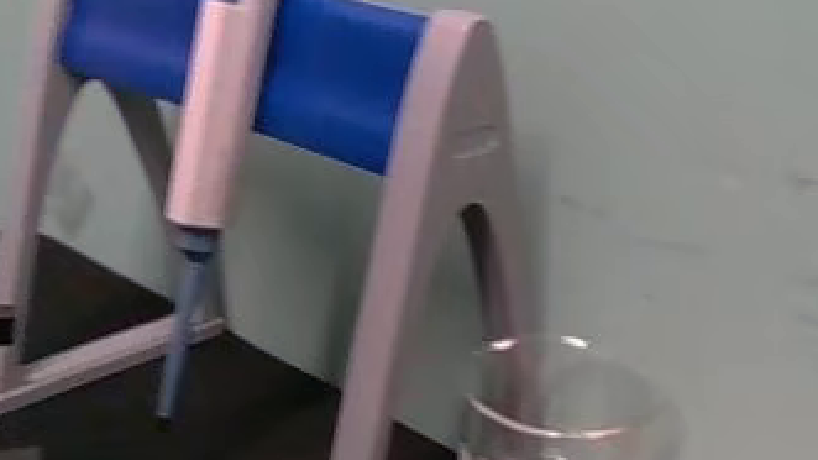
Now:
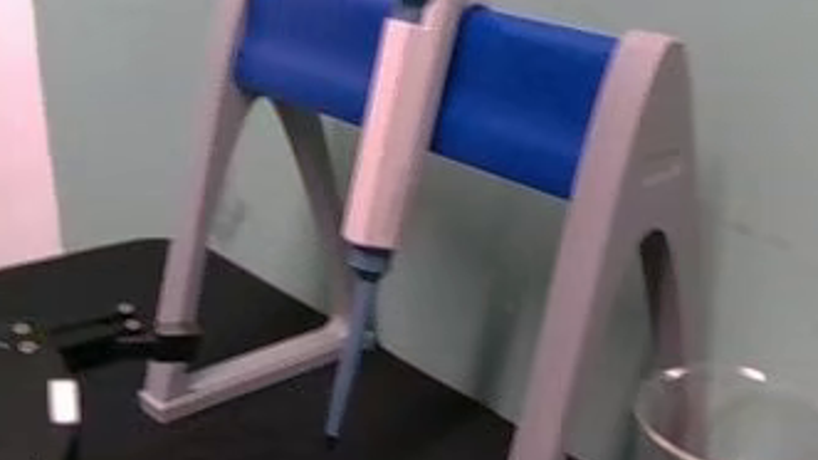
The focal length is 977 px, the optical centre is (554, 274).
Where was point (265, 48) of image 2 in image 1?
[89, 29]
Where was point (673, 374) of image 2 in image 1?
[502, 345]
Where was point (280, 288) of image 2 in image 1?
[128, 277]
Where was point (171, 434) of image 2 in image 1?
[3, 425]
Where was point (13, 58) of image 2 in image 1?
out of view
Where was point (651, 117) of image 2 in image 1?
[460, 94]
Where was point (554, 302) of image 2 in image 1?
[373, 275]
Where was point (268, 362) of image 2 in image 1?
[110, 350]
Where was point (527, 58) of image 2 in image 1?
[344, 38]
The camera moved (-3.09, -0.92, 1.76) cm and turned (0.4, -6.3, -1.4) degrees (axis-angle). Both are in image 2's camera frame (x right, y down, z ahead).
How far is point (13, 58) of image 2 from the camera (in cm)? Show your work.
Same point in image 1: out of view, so can't triangulate
Depth by eye ≈ 98.0 cm
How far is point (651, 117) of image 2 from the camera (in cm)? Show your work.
Same point in image 1: (460, 94)
Lens distortion: small
Without the rotation = (460, 94) rotated by (-0.4, 6.3, 1.4) degrees = (572, 101)
Disparity in x = 572 − 651 = -79 px
Pixels from centre = 572 − 554 = 18 px
Depth = (focal length × move right − pixels from centre × move ahead) ÷ disparity = (977 × (-3.09) − 18 × 1.76) ÷ (-79) = (-3018.93 − 31.68) ÷ (-79) = -3050.61 ÷ (-79) = 38.6 cm
